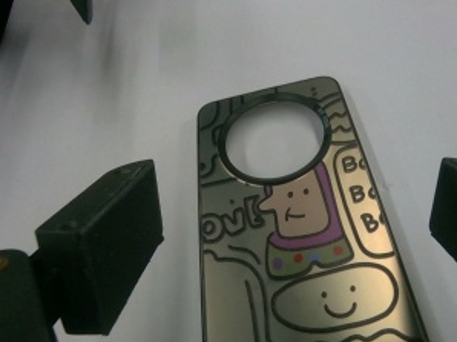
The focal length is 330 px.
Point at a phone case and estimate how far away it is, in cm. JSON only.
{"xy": [310, 305], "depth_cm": 12.2}
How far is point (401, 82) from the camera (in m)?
0.181
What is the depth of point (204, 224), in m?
0.146
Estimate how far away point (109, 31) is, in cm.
26.3
